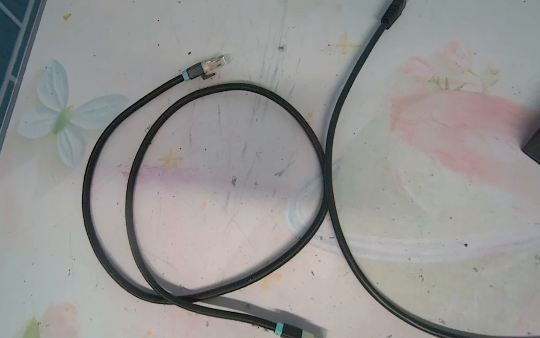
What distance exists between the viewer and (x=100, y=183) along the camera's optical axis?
26.6cm

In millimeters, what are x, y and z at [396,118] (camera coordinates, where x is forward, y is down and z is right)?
(285, -40, 114)

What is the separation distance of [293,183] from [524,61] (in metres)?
0.235

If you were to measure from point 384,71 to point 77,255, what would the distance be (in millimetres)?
332

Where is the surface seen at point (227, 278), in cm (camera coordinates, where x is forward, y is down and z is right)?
(24.0, 9.0, -3.8)

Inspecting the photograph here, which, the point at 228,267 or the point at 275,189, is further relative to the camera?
the point at 275,189

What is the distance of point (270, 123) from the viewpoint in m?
0.284

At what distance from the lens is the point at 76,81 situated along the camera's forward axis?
30.0cm

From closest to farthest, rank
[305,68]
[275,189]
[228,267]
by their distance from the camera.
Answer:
[228,267] → [275,189] → [305,68]

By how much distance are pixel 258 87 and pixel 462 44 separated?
19.6 centimetres

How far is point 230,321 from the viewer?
0.230 meters

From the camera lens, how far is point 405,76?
0.298 metres

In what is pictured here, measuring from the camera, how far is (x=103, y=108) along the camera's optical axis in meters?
0.289

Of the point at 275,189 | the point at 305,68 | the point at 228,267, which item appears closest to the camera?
the point at 228,267

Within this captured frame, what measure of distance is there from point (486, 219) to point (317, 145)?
0.152 meters

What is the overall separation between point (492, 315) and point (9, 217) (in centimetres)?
44.1

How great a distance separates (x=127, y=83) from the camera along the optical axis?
0.298 m

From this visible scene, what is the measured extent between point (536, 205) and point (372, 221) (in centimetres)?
13.4

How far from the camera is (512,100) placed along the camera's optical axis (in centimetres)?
29.0

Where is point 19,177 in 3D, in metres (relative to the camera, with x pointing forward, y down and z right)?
(0.270, 0.008, -0.256)

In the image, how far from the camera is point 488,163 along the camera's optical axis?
0.272 meters

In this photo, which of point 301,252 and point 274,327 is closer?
point 274,327

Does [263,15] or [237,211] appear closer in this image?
[237,211]
